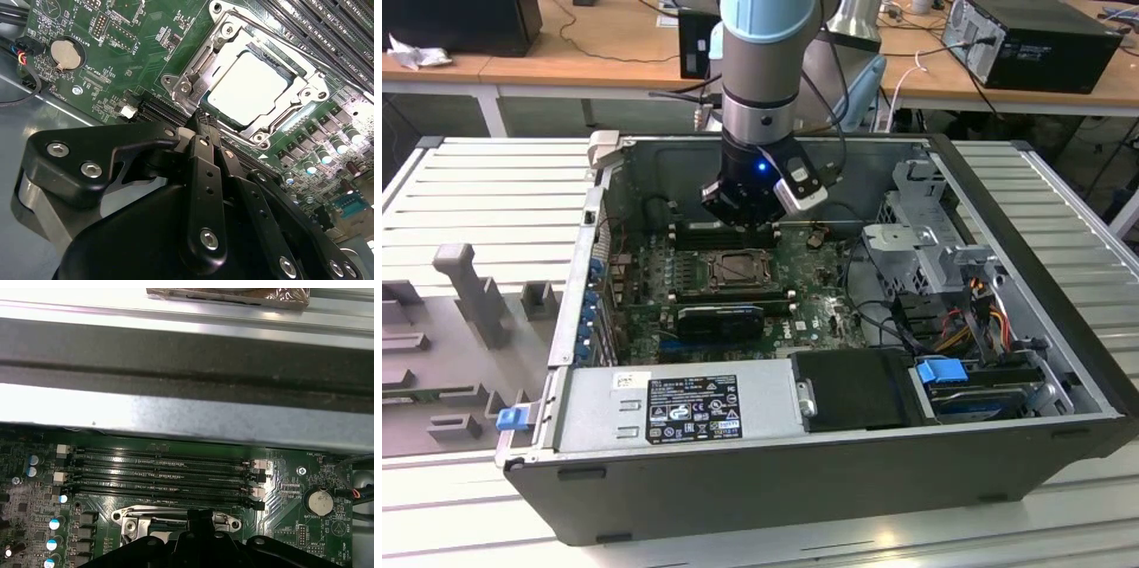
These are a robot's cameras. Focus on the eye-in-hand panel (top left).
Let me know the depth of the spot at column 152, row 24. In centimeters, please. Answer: 14.4 centimeters
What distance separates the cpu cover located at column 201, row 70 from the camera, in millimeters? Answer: 152 millimeters
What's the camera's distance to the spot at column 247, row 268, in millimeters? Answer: 67 millimeters
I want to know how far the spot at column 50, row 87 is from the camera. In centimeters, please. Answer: 17.4 centimeters
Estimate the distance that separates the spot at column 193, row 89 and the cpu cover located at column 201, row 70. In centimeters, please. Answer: 1.5 centimeters
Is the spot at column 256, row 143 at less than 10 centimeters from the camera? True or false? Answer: false
